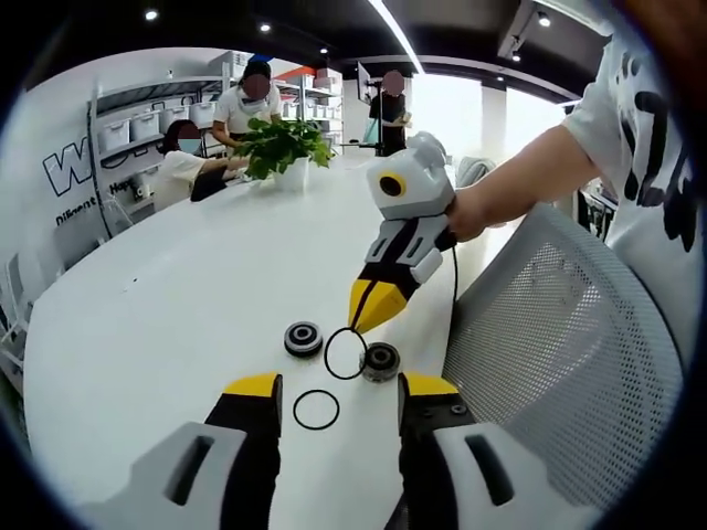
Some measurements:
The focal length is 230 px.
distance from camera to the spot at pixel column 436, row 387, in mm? 89
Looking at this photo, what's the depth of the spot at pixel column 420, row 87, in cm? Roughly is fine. 382
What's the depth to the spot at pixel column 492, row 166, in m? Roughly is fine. 0.69
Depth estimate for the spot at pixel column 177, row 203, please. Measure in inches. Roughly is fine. 35
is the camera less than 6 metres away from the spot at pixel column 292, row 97 yes
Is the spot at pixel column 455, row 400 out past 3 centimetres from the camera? yes
